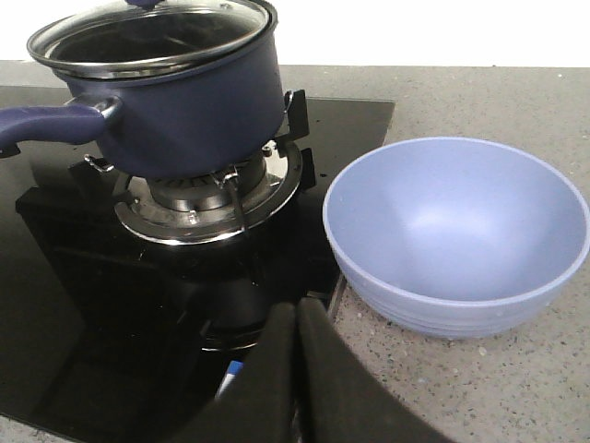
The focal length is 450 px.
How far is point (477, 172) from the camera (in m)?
0.324
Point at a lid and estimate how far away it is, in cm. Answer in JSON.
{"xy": [93, 34], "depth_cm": 33.3}
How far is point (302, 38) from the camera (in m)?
0.606
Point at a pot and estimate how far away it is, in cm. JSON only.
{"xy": [167, 108], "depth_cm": 29.9}
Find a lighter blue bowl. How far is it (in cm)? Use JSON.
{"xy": [457, 235], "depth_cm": 33.6}
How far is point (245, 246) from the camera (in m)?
0.364
